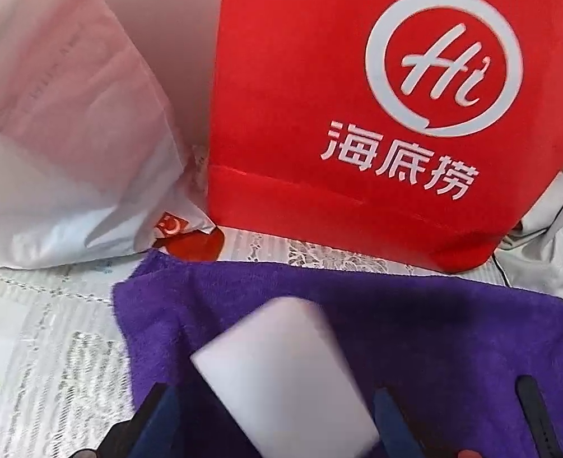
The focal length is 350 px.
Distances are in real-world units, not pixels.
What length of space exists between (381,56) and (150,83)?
123 millimetres

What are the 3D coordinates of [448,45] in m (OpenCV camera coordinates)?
(0.080, -0.095, 0.138)

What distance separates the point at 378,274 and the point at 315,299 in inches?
1.70

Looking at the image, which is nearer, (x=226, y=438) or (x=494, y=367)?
(x=226, y=438)

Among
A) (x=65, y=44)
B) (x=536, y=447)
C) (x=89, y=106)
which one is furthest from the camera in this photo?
(x=536, y=447)

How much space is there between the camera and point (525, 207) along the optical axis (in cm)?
20.3

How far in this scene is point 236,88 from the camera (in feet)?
0.57

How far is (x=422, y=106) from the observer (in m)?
0.17

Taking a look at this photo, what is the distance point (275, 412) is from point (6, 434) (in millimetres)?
157

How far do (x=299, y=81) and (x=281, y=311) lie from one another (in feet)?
0.38

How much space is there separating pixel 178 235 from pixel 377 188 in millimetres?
137

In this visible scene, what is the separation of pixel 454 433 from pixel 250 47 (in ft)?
0.83

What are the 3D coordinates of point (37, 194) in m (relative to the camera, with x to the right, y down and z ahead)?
(-0.118, -0.023, 0.137)

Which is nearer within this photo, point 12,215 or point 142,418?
point 142,418

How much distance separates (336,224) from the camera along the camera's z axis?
0.24 m

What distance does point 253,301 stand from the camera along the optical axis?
18.2cm

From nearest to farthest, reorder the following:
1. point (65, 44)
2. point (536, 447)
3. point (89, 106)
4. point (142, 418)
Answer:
point (142, 418), point (65, 44), point (89, 106), point (536, 447)

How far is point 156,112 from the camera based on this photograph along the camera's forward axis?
0.18 m

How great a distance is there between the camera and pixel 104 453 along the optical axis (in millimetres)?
64

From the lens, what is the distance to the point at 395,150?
188mm

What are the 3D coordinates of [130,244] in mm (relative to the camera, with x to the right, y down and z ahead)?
(-92, 6, 198)

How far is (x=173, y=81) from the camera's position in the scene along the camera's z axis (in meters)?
0.25

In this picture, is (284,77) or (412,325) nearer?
(284,77)
